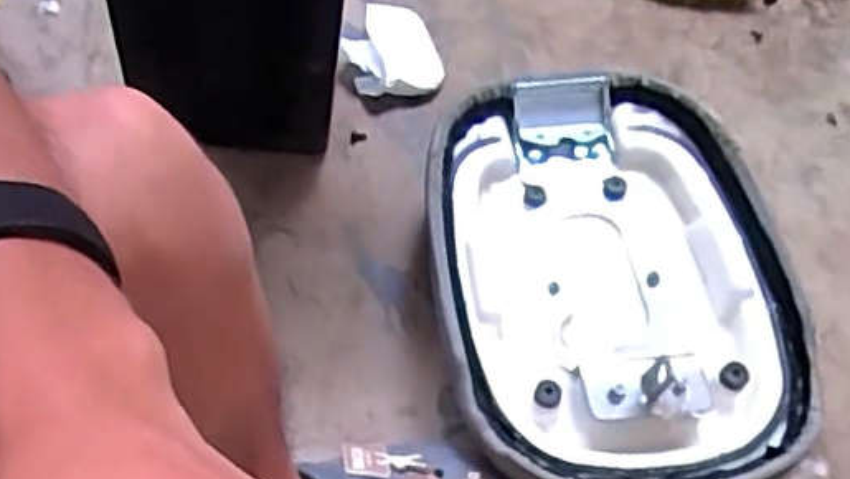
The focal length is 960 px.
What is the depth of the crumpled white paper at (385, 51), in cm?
95.8
